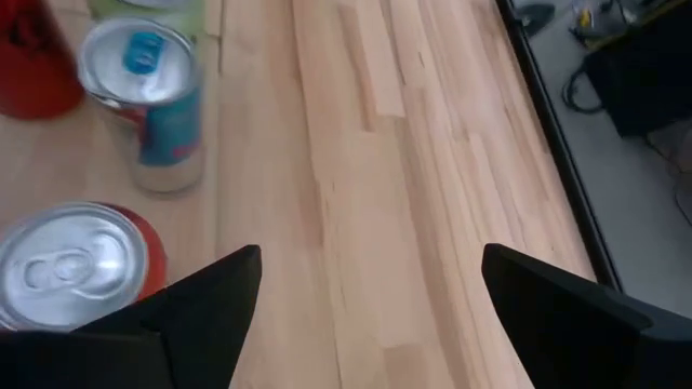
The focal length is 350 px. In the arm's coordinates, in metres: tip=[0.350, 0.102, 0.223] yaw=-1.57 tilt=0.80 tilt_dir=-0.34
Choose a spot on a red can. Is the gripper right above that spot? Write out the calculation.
Red can: pixel (41, 92)
Where the gripper would land: (269, 309)
Error right in the picture: about -0.181 m
Error up in the picture: about 0.135 m
Picture right, in the arm's axes = (cos(yaw), sin(yaw)) = (cos(-1.57), sin(-1.57)) = (0.001, -1.000)
Picture up, in the arm's axes = (-sin(yaw), cos(yaw)) = (1.000, 0.001)
Move = error right * picture right + error up * picture up = -0.181 * (0.001, -1.000) + 0.135 * (1.000, 0.001) = (0.135, 0.181) m
New position = tip + move = (0.350, 0.102) + (0.135, 0.181) = (0.485, 0.283) m
Length of the move = sqrt(0.135^2 + 0.181^2) = 0.226 m
Lined up (within 0.02 m)? 0.226 >= 0.02, so no
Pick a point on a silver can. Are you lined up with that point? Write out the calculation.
Silver can: pixel (141, 71)
Where the gripper would land: (269, 309)
Error right in the picture: about -0.094 m
Error up in the picture: about 0.094 m
Picture right, in the arm's axes = (cos(yaw), sin(yaw)) = (cos(-1.57), sin(-1.57)) = (0.001, -1.000)
Picture up, in the arm's axes = (-sin(yaw), cos(yaw)) = (1.000, 0.001)
Move = error right * picture right + error up * picture up = -0.094 * (0.001, -1.000) + 0.094 * (1.000, 0.001) = (0.094, 0.094) m
New position = tip + move = (0.350, 0.102) + (0.094, 0.094) = (0.444, 0.196) m
Length of the move = sqrt(0.094^2 + 0.094^2) = 0.133 m
Lined up (within 0.02 m)? 0.133 >= 0.02, so no
